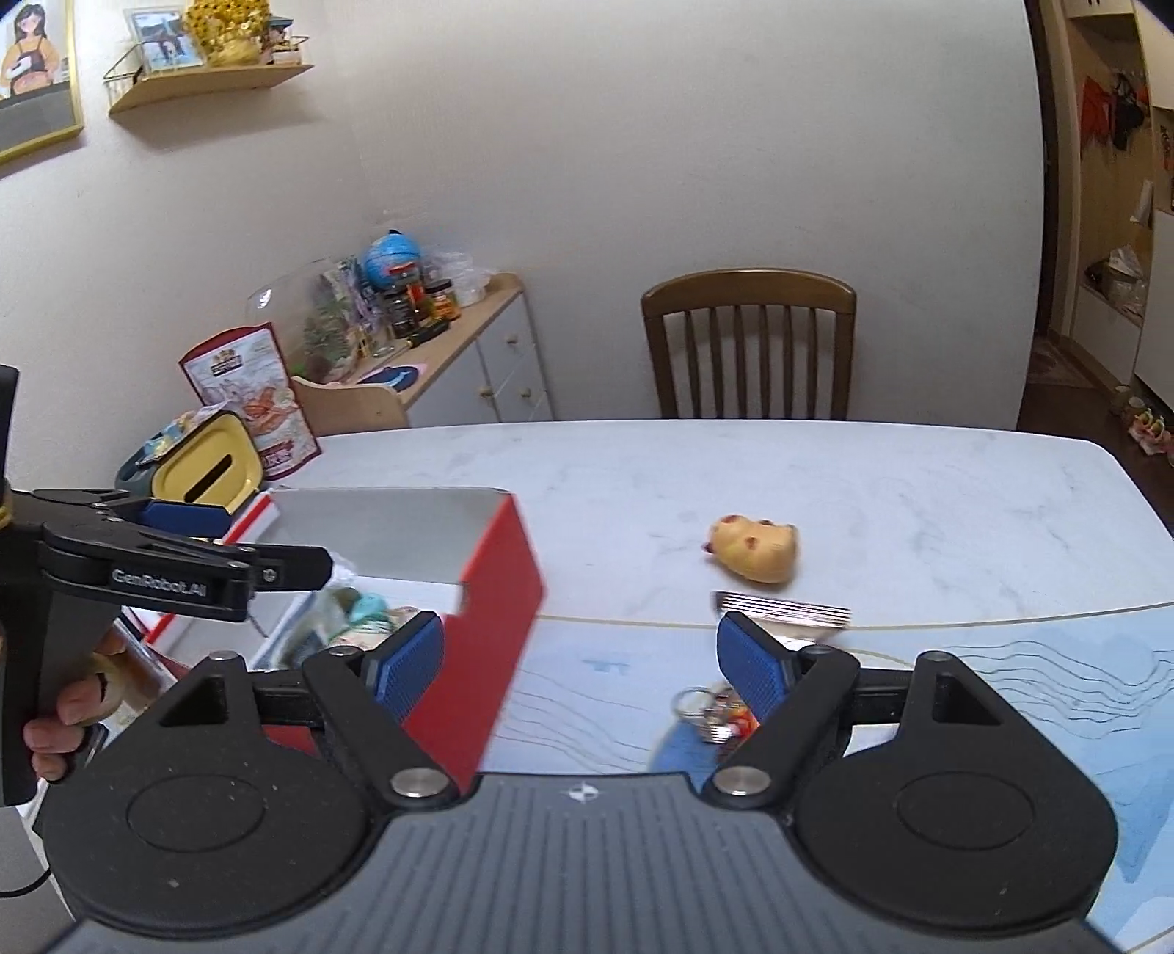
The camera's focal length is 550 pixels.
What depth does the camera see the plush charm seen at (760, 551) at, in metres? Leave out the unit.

0.403

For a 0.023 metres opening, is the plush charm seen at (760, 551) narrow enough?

Nope.

